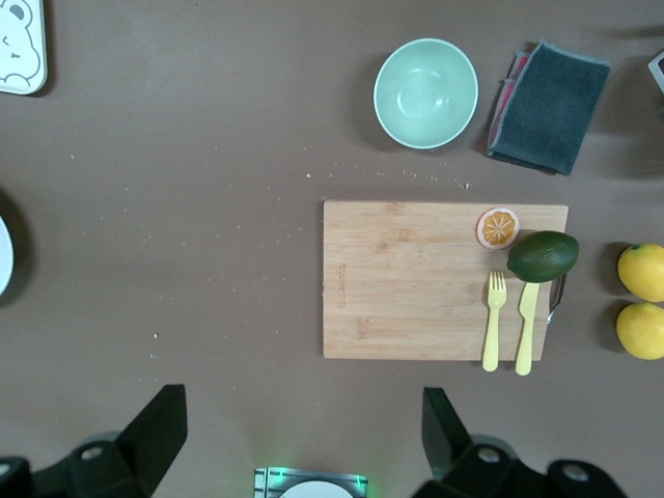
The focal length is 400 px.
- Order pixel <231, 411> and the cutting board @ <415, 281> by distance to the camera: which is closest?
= cutting board @ <415, 281>
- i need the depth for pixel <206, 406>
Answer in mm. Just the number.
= 650
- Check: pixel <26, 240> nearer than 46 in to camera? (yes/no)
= Yes
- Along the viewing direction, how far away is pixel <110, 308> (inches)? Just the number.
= 23.8
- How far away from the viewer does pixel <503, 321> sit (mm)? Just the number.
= 583
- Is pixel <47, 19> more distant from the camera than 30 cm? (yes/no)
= Yes
